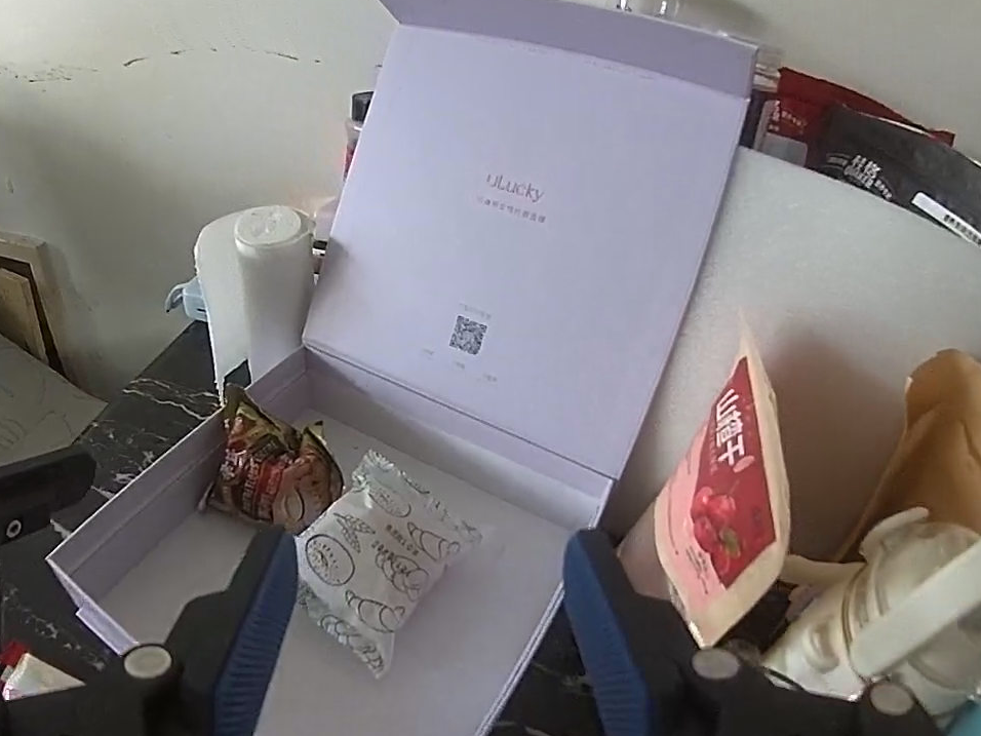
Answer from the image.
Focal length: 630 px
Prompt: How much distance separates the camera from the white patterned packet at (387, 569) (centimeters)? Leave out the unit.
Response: 31.0

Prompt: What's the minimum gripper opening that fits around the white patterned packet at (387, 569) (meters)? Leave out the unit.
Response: 0.069

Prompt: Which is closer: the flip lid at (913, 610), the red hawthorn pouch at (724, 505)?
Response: flip lid

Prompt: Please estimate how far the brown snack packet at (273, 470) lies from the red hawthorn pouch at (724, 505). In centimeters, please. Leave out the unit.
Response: 23.9

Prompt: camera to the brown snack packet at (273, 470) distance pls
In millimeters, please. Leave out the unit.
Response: 349

